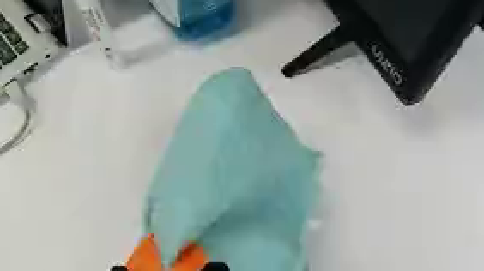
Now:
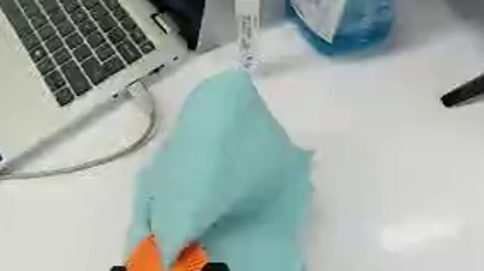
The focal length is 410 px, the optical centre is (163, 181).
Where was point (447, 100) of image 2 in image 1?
[286, 71]
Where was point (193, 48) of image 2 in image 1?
[64, 45]
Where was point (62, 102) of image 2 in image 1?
out of view
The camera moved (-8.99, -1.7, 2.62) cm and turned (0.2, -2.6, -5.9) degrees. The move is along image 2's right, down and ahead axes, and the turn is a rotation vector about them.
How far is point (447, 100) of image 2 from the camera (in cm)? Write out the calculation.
Same point in image 1: (286, 71)
Lens distortion: small
Corrected for the turn = (286, 71) rotated by (-0.2, 2.6, 5.9) degrees = (317, 85)
Shift in x = 317 − 447 = -130 px
Pixels from centre = 317 − 163 = 154 px
Depth = (focal length × move right − pixels from centre × move ahead) ÷ shift = (410 × (-8.99) − 154 × 2.62) ÷ (-130) = (-3685.9 − 403.48) ÷ (-130) = -4089.38 ÷ (-130) = 31.5 cm
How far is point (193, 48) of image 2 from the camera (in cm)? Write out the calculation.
Same point in image 1: (64, 45)
Lens distortion: small
Corrected for the turn = (64, 45) rotated by (-0.2, 2.6, 5.9) degrees = (98, 39)
Shift in x = 98 − 193 = -95 px
Pixels from centre = 98 − 163 = -65 px
Depth = (focal length × move right − pixels from centre × move ahead) ÷ shift = (410 × (-8.99) − (-65) × 2.62) ÷ (-95) = (-3685.9 − (-170.3)) ÷ (-95) = -3515.6 ÷ (-95) = 37.0 cm
